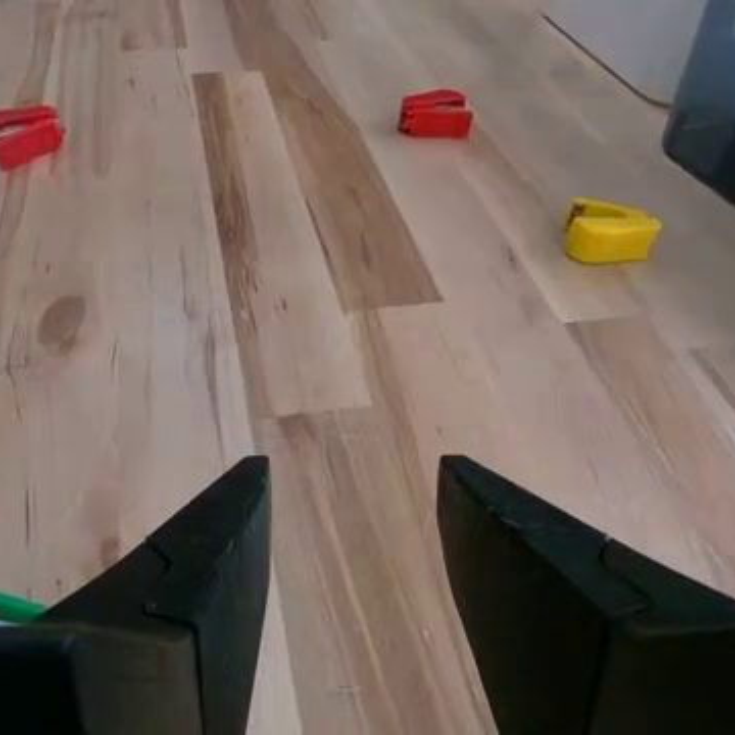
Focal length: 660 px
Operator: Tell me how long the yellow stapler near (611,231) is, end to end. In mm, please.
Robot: About 41 mm.
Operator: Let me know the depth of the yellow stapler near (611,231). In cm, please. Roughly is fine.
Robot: About 29 cm.
